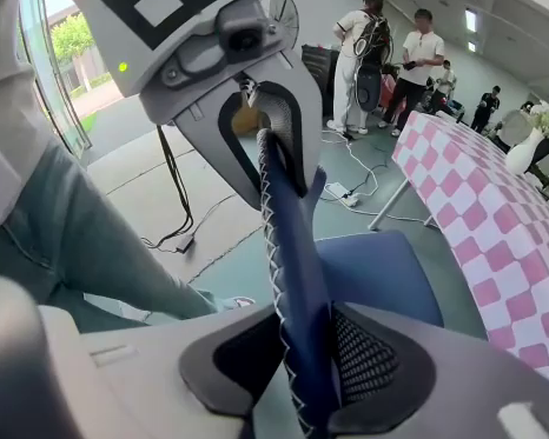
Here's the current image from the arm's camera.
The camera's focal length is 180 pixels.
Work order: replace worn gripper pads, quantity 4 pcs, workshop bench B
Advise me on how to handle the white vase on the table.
Hold it gently around its body and keep it upright so it doesn't tip over.
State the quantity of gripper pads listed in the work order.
4 pcs
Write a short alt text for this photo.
Gripper jaws grasp a blue chair beside a table with a pink and white checkered cloth.
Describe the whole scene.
A gripper holds the edge of a dark blue chair in a bright indoor room. A table with a pink and white checkered cloth stands on the right, and a person in jeans is close by on the left. Several people are in the background, and cables run across the floor.
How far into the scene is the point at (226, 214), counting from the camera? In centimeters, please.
115.5
